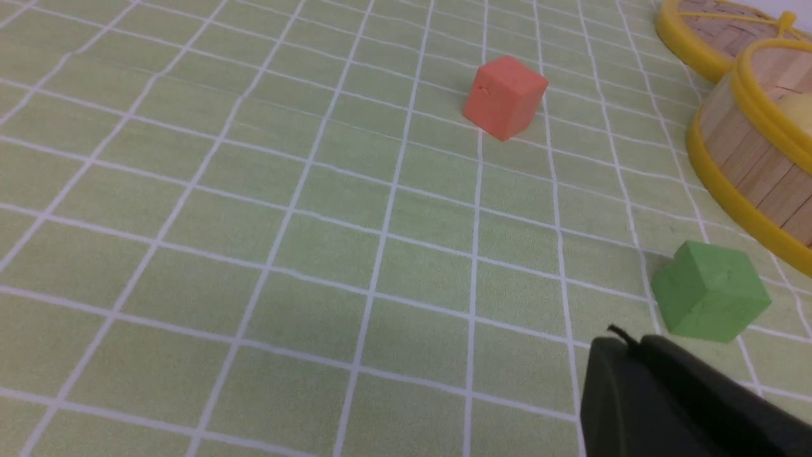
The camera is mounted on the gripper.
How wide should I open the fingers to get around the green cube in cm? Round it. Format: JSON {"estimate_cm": 5}
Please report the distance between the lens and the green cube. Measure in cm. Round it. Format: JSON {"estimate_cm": 27}
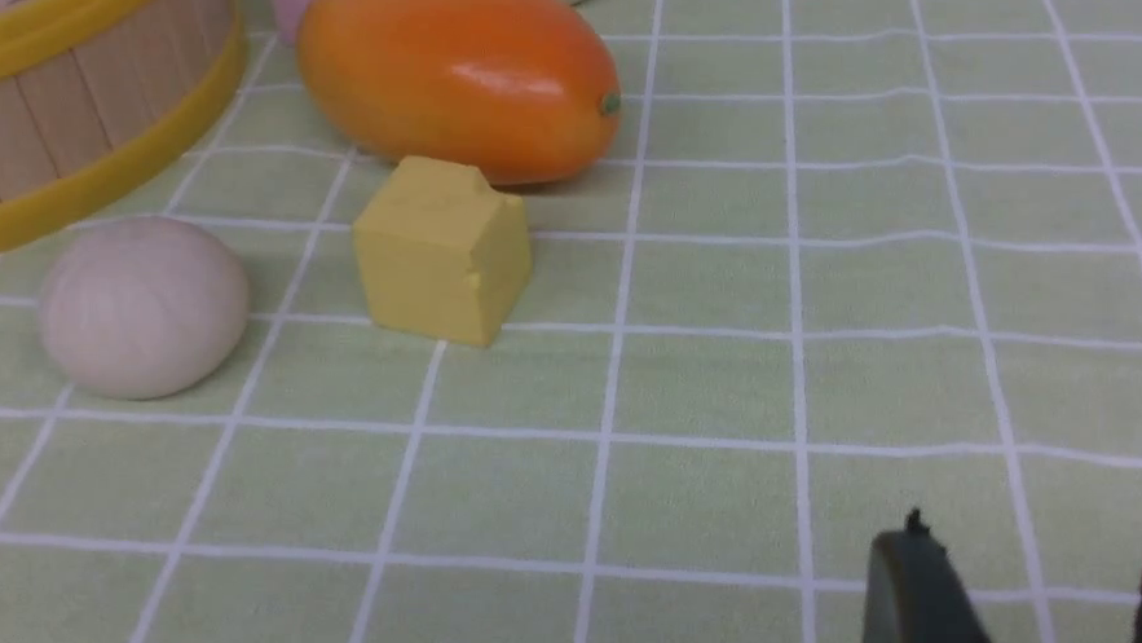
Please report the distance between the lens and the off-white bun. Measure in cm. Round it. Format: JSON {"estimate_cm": 29}
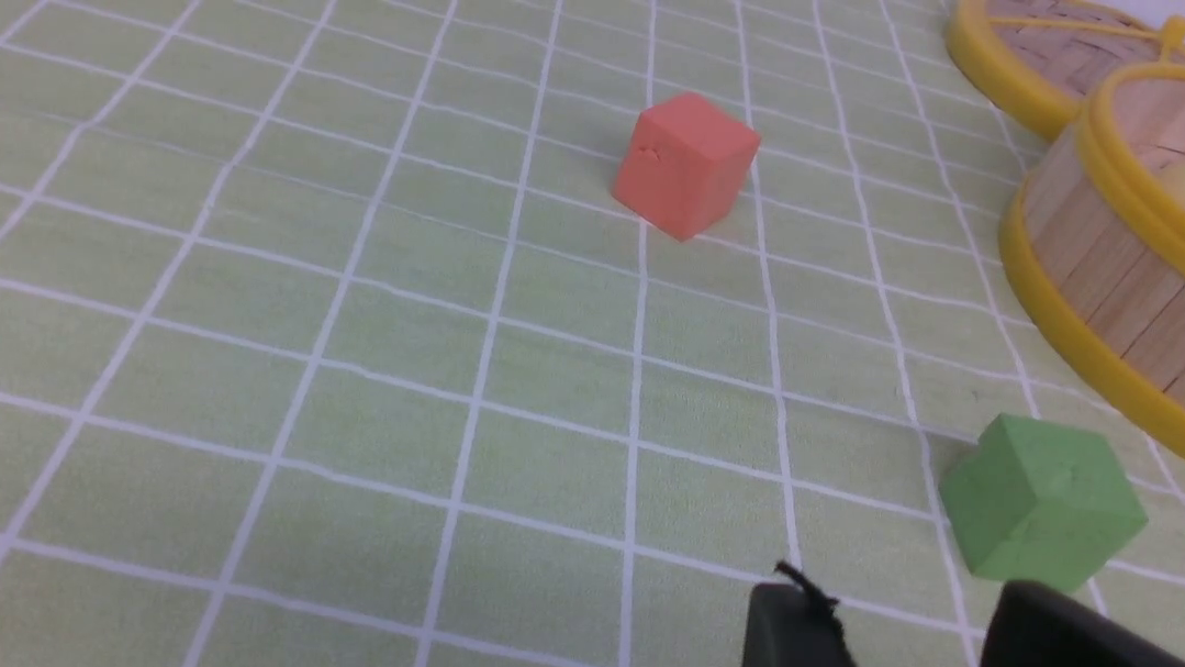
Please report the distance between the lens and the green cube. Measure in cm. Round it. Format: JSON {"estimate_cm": 27}
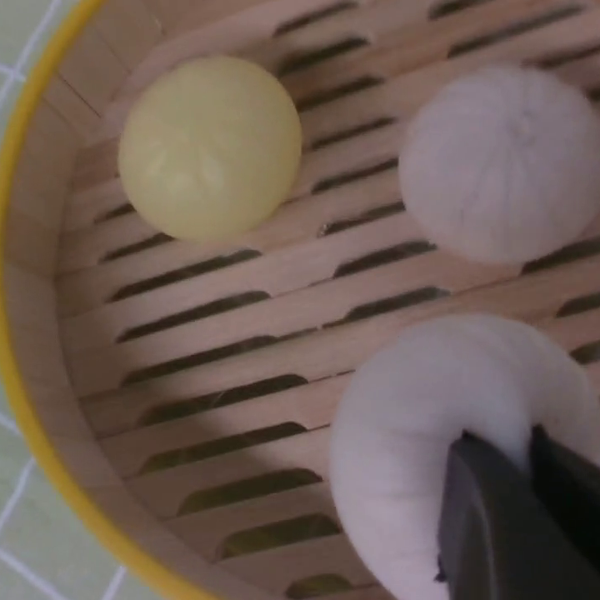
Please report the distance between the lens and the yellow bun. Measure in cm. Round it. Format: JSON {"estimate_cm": 21}
